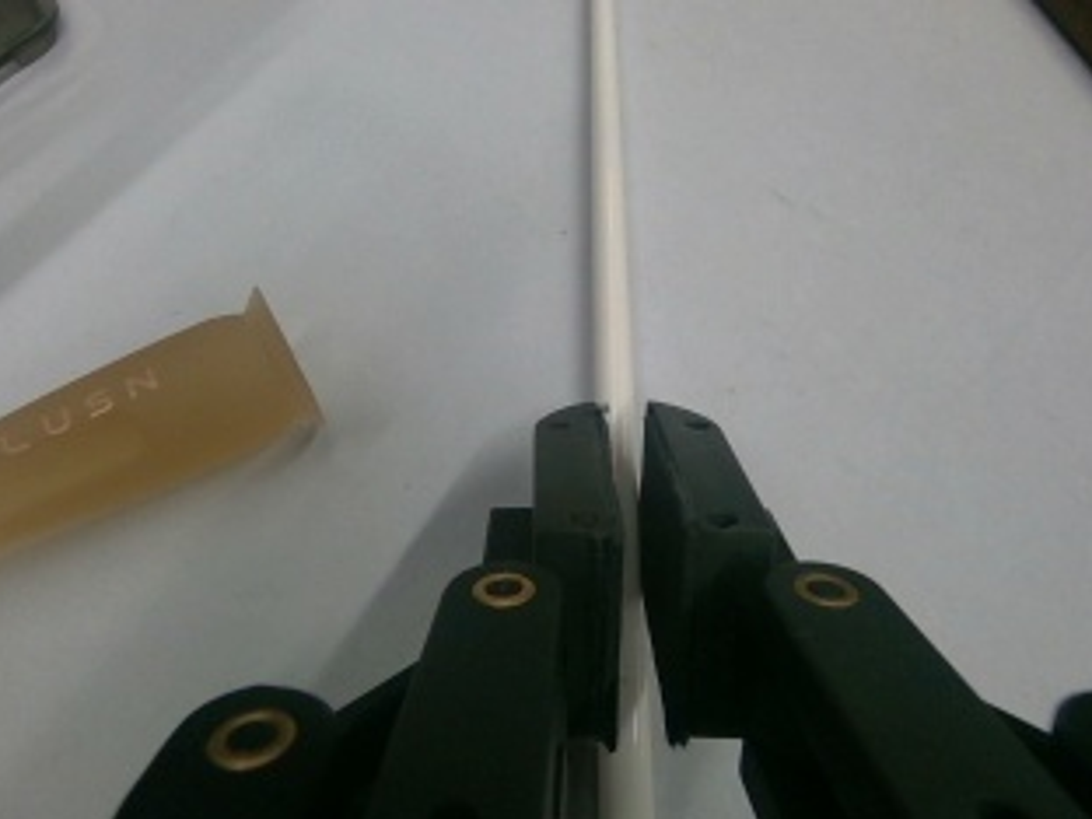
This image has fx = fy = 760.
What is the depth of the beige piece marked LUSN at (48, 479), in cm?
9.0
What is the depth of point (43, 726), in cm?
9.3
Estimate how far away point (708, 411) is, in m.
0.119
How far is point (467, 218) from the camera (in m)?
0.130
